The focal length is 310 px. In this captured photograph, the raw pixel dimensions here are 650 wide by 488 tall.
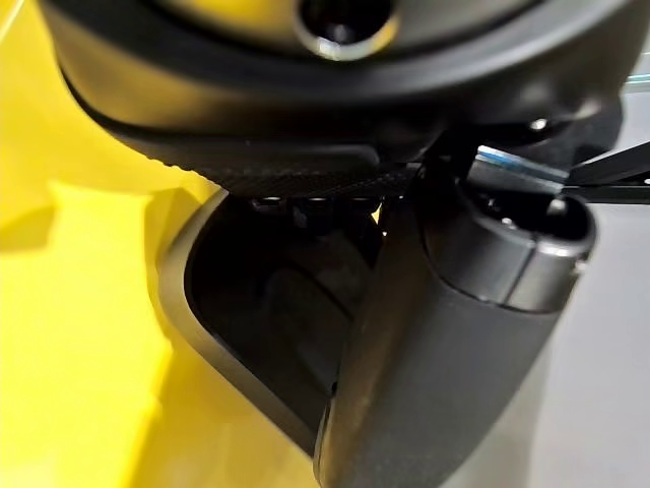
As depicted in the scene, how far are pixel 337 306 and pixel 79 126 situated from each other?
0.12 m

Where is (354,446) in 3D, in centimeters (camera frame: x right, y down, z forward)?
(0.5, 5.0, 8.5)

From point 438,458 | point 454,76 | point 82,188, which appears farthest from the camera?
point 82,188

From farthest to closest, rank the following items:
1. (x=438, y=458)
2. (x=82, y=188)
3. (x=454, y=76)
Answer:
(x=82, y=188) → (x=438, y=458) → (x=454, y=76)

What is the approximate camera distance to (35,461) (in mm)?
99

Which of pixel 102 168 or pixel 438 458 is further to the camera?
pixel 102 168

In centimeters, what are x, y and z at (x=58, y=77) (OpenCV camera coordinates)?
(-9.1, -6.0, 10.0)

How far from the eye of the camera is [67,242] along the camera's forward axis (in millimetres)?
104

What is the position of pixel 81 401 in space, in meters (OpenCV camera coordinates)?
(-0.091, 0.049, 0.110)

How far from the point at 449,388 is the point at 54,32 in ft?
0.31

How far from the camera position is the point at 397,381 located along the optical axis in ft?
0.23

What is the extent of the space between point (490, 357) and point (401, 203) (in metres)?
0.04

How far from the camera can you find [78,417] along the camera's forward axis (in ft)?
0.36

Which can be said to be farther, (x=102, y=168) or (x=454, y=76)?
(x=102, y=168)

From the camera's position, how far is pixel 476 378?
6.4 centimetres

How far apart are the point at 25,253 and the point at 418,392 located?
121 millimetres

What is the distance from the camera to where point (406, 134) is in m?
0.06

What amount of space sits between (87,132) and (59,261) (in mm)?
45

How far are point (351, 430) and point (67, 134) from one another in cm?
13.0

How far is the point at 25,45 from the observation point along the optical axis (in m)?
0.09

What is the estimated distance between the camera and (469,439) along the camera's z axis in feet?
0.24

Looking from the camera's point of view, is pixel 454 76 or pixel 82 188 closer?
pixel 454 76

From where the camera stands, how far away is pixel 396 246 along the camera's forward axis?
0.07 m
